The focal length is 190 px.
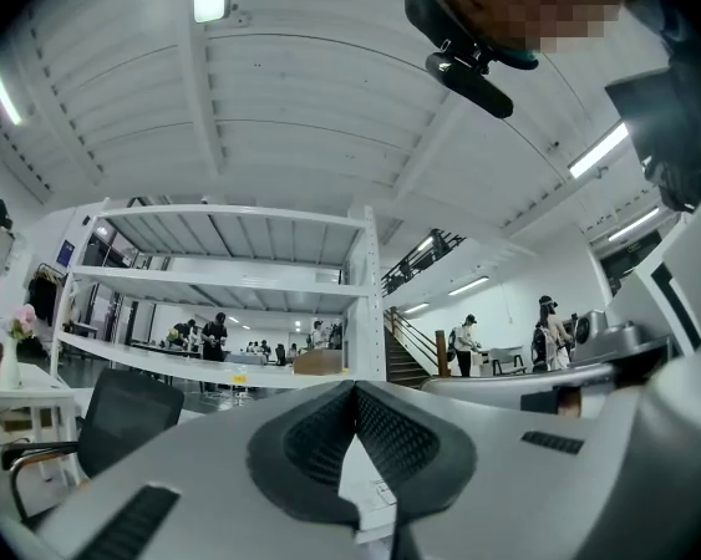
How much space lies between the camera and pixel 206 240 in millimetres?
1157

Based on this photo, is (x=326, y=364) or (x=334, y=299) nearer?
(x=326, y=364)

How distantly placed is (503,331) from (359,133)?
422.9cm

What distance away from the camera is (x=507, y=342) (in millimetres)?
3015

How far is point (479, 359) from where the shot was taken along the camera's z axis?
9.934 ft

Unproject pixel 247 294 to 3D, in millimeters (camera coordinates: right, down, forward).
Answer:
(-586, 77, 986)

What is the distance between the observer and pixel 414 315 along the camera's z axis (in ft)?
18.986

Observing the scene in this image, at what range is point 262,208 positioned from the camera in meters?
0.961

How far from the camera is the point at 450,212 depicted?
7.212 feet

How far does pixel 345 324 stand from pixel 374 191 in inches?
58.22

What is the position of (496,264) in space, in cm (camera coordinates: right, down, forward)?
(316.2, -37.5, 348.9)

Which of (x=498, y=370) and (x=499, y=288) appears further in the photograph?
(x=499, y=288)

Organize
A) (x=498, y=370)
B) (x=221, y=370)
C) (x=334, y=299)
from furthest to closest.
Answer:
(x=498, y=370), (x=334, y=299), (x=221, y=370)

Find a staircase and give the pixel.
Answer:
(421,341)

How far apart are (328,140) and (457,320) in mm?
4672

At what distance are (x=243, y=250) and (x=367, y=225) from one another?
95.3 cm

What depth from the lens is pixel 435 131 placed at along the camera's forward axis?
126.3 cm

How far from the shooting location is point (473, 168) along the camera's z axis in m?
1.652
